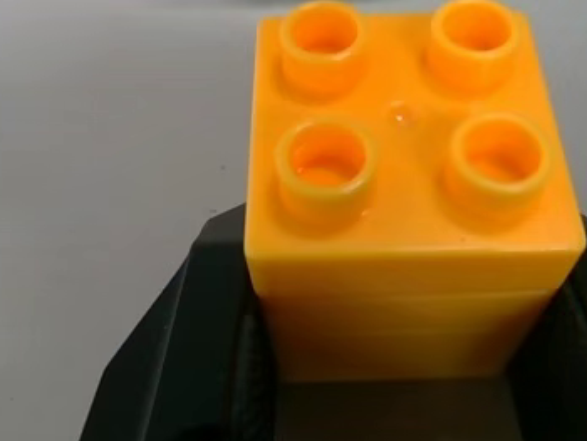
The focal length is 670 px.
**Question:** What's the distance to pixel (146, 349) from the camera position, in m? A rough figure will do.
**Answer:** 0.07

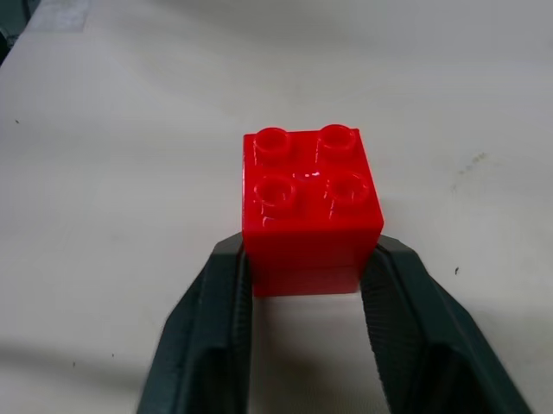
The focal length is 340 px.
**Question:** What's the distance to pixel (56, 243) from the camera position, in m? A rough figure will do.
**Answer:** 0.11

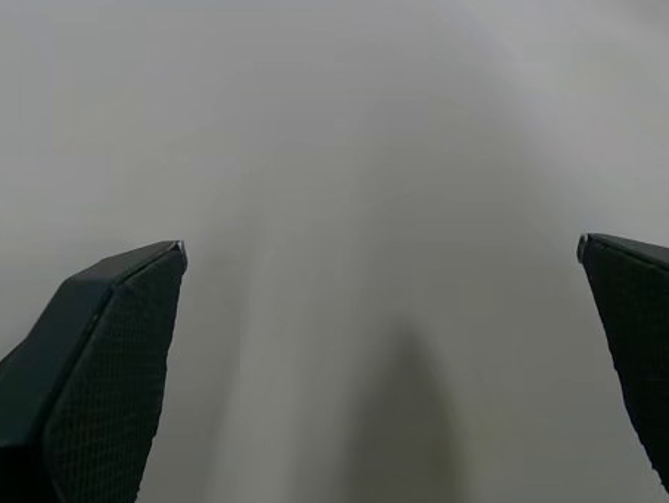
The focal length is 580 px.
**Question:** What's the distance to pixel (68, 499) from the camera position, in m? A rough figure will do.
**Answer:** 0.06

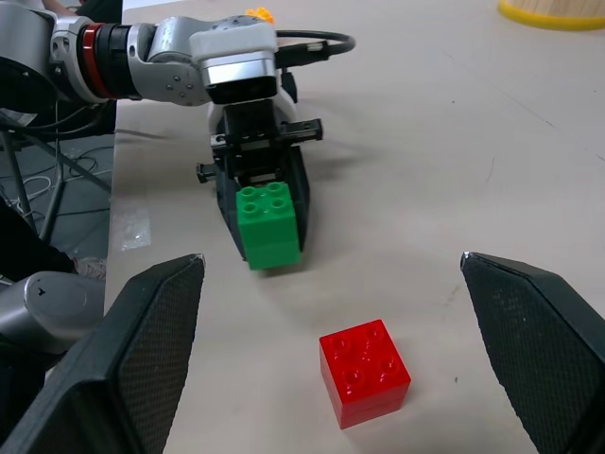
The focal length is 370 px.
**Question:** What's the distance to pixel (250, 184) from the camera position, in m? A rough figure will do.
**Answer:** 0.27

